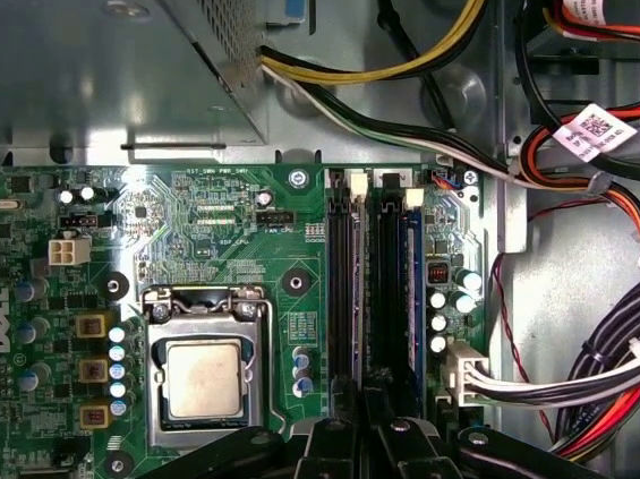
### Jaw opening for the processor socket located at (204, 370)? Report lengths in cm. Round it.
3cm

### Depth of the processor socket located at (204, 370) from the viewer? Report lengths in cm. Round it.
I'd say 18cm.

### At what distance from the camera does the grey power supply box located at (109, 37) appear? Report lengths in cm. Round it.
Roughly 7cm from the viewpoint.

